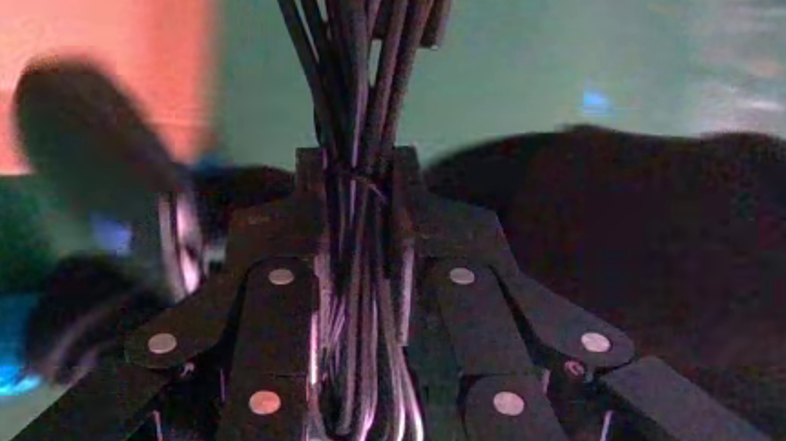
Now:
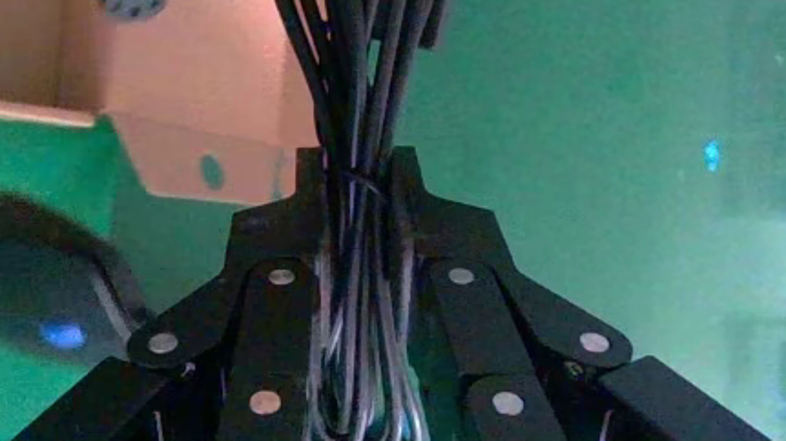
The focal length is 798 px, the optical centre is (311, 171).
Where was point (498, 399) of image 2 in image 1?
on the gripper
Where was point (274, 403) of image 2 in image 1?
on the gripper
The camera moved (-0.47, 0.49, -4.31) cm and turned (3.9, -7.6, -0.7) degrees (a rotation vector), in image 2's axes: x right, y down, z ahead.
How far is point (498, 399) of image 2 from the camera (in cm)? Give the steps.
In image 1: it moves with the camera, so can't triangulate
Depth by eye ≈ 8.8 cm
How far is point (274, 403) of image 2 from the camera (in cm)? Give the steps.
In image 1: it moves with the camera, so can't triangulate
Depth by eye ≈ 8.8 cm
